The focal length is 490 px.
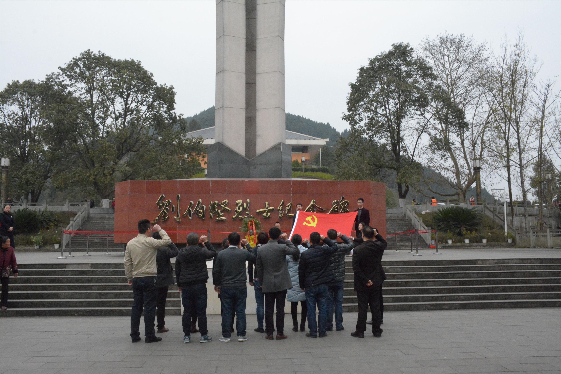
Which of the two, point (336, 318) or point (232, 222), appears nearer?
point (336, 318)

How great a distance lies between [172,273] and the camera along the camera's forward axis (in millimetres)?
7387

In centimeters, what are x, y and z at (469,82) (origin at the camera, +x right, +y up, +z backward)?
(1339, 737, -3466)

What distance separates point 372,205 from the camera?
15305mm

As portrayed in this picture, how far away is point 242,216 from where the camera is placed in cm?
1486

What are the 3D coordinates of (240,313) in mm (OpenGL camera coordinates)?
(-567, -1778, -6859)

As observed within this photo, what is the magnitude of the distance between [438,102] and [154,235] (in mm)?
29064

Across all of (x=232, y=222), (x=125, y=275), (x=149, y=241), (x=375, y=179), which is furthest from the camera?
(x=375, y=179)

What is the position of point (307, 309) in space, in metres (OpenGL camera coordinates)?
(0.40, -1.84, -7.36)

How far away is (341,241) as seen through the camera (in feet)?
45.3

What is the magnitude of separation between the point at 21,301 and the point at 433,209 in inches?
1062

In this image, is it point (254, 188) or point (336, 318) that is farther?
point (254, 188)

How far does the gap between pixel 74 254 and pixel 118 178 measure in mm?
19152

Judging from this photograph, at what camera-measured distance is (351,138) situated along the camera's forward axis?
33.6 meters

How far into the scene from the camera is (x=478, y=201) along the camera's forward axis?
3309 centimetres

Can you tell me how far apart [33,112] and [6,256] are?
31913 millimetres

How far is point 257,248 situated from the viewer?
748 centimetres

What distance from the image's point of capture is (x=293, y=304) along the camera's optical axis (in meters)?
7.75

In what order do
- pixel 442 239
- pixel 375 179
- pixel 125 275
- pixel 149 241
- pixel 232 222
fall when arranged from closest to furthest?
pixel 149 241, pixel 125 275, pixel 232 222, pixel 442 239, pixel 375 179

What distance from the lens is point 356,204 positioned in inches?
599

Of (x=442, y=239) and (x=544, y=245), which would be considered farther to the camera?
(x=442, y=239)

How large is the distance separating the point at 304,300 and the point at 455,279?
4.77m

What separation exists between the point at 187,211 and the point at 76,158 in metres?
24.7
